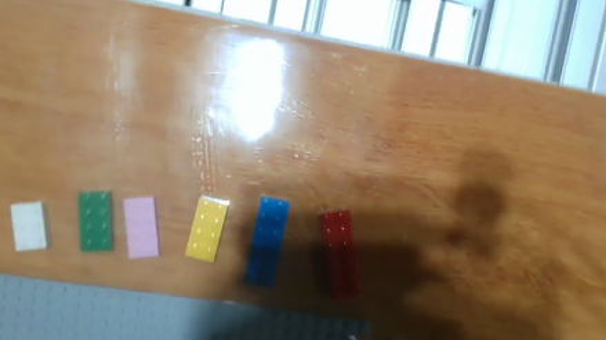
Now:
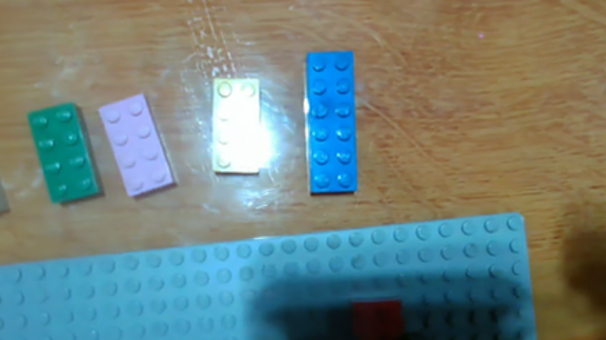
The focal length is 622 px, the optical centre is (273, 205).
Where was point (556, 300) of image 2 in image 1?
out of view
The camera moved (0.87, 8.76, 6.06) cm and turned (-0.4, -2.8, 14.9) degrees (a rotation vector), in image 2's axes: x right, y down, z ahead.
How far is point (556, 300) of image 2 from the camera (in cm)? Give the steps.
In image 1: out of view, so can't triangulate
Estimated depth ≈ 22.5 cm
